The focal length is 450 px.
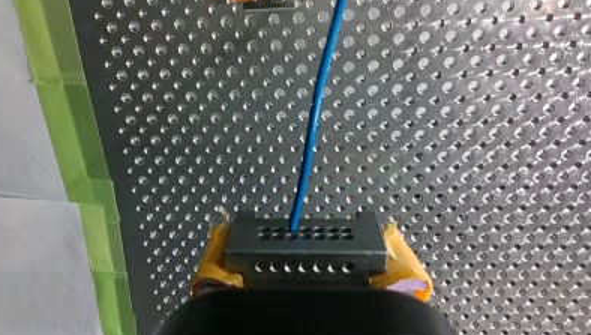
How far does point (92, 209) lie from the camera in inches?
18.06

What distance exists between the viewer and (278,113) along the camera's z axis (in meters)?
0.398

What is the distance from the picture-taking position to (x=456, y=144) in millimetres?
392

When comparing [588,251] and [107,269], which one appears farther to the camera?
[107,269]

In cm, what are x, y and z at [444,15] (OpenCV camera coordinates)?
(11.6, -11.7, 35.3)

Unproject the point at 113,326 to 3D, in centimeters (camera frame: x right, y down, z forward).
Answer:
(-20.7, 18.1, 51.4)

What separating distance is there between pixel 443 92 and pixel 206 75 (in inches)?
7.91

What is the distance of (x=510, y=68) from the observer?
0.361 m

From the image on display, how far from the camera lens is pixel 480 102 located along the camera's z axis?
374 mm

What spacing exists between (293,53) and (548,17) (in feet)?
0.649

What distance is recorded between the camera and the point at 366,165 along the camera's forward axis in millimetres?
406

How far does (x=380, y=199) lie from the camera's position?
0.416 m

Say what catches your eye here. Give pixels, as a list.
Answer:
- dark grey connector (305, 244)

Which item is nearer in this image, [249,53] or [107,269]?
[249,53]

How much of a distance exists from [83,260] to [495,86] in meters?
0.440

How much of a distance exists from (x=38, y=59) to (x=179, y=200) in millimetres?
176

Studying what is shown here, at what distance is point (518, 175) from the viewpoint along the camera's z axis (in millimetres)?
396

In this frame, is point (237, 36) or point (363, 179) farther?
point (363, 179)
